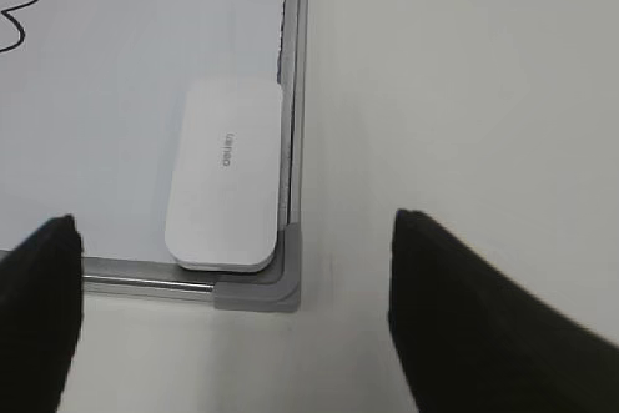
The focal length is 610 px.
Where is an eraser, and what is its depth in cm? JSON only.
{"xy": [226, 171], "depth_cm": 36.0}
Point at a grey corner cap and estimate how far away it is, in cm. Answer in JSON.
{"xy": [283, 288], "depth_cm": 32.2}
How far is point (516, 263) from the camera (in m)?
0.34
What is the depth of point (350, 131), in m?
0.40
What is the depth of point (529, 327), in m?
0.08
